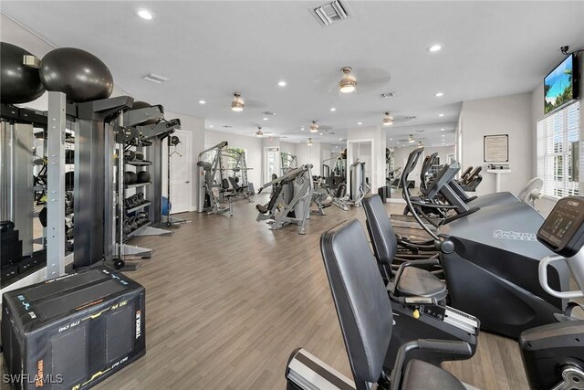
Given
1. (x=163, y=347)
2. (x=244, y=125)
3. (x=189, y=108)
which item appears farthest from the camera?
(x=244, y=125)

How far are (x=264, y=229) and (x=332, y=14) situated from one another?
3.91 metres

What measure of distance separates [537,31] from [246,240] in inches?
190

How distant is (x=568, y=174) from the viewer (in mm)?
3875

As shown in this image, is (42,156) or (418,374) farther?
(42,156)

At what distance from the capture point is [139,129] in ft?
12.7

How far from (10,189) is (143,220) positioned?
1856mm

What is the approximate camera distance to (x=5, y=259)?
249 cm

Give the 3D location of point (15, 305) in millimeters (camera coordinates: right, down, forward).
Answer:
(-1445, 578, 1336)

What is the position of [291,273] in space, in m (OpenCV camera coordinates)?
(-0.01, 0.93, 3.03)

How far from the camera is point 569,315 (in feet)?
4.73

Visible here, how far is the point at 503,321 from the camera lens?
180 cm

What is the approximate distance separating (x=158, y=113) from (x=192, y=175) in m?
4.51

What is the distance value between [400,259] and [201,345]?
238 cm

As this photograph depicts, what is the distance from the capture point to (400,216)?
6703 mm

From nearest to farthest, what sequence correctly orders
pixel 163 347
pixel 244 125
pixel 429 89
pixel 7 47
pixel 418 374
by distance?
pixel 418 374 < pixel 163 347 < pixel 7 47 < pixel 429 89 < pixel 244 125

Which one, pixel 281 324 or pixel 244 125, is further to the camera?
pixel 244 125

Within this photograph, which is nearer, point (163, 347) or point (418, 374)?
point (418, 374)

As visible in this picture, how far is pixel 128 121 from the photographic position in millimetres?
3346

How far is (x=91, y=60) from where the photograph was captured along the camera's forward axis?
2432 millimetres

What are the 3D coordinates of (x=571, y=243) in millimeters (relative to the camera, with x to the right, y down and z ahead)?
(973, 168, 888)

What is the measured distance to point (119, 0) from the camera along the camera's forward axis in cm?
245

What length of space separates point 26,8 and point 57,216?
2.21 m
